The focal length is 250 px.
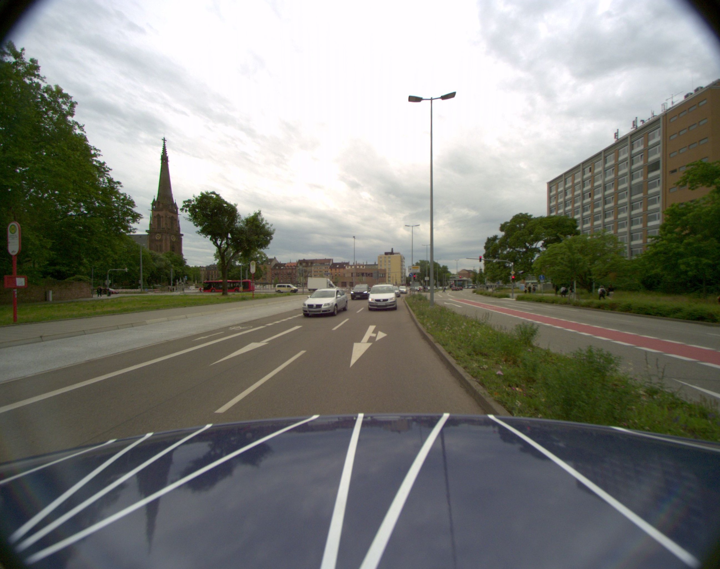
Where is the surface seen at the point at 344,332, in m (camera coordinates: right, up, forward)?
(-0.60, -1.66, 9.27)

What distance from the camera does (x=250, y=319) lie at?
13.4 m

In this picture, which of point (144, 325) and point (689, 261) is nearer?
point (144, 325)

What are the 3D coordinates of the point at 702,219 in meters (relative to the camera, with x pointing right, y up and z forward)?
(23.76, 4.72, 17.63)

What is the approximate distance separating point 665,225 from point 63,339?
35.3 m

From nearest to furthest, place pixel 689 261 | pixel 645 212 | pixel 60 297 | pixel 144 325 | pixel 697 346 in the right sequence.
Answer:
pixel 697 346 → pixel 144 325 → pixel 689 261 → pixel 60 297 → pixel 645 212

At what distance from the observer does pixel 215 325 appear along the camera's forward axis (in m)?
11.4

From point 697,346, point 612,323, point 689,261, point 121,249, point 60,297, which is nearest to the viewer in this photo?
point 697,346

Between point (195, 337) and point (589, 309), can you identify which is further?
point (589, 309)

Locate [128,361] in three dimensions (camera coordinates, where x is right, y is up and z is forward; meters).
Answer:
(-5.75, -1.82, 6.24)

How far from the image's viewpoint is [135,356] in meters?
6.56

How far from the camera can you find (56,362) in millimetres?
6049

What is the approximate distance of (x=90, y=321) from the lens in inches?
421

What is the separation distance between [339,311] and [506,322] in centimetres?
841

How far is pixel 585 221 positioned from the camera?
7449cm

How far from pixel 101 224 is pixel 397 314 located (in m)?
34.0

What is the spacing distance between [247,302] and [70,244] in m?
17.8

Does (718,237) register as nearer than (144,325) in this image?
No

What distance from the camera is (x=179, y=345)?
785 centimetres

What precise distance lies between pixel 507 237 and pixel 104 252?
74.5 m

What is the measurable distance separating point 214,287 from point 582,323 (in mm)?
67811

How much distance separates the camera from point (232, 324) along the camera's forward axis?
11876mm

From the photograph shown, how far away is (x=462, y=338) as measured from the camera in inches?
275
